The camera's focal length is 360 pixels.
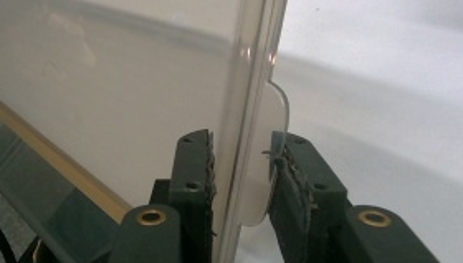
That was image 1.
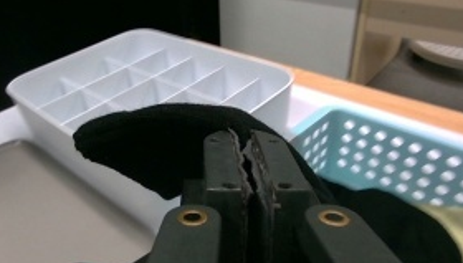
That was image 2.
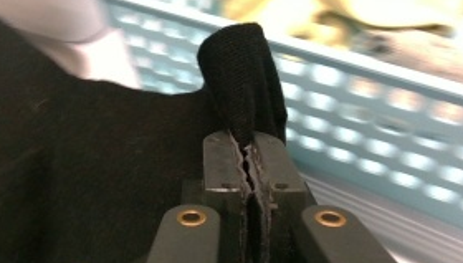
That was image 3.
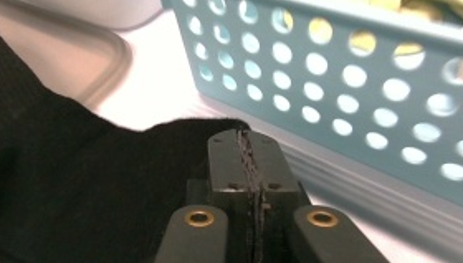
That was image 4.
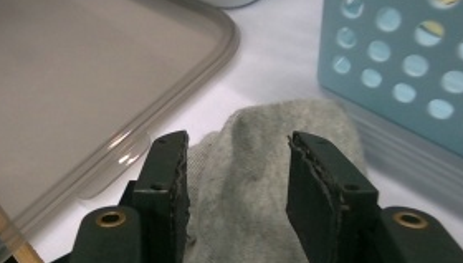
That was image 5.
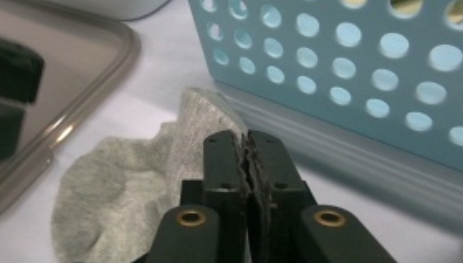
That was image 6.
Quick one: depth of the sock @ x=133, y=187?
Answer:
That's 14.5 cm.
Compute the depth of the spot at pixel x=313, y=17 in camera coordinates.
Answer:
Its depth is about 12.8 cm.
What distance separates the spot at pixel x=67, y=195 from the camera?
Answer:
Approximately 14.0 cm.
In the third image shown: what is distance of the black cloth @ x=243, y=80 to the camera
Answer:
I'd estimate 10.3 cm.
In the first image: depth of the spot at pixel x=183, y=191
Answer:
I'd say 7.5 cm.
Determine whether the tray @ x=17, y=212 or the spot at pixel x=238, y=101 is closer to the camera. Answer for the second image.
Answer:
The tray @ x=17, y=212, it seems.
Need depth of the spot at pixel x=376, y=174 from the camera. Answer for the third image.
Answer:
Roughly 17.4 cm from the viewpoint.
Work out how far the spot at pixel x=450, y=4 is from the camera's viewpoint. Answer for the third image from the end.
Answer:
22.0 cm.
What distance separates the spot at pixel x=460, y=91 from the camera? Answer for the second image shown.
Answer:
167.1 cm or so.
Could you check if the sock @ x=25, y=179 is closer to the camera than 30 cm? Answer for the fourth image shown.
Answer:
Yes
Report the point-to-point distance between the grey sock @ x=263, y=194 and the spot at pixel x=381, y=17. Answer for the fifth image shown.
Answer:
Straight line: 8.0 cm.
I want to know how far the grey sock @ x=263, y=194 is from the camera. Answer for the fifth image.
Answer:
13.6 cm or so.
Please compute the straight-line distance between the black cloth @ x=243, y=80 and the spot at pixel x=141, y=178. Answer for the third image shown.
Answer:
I get 4.2 cm.
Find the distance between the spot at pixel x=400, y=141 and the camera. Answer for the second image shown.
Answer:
Somewhere near 32.5 cm.
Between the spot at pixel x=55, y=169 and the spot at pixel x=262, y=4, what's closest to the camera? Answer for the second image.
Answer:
It looks like the spot at pixel x=55, y=169 is nearer.
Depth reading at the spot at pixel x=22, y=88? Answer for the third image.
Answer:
15.1 cm, roughly.
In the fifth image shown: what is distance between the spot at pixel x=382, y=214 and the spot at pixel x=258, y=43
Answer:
About 16.3 cm apart.
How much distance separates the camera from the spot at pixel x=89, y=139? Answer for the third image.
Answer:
The spot at pixel x=89, y=139 sits about 12.3 cm away.
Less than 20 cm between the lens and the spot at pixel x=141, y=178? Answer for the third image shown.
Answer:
Yes
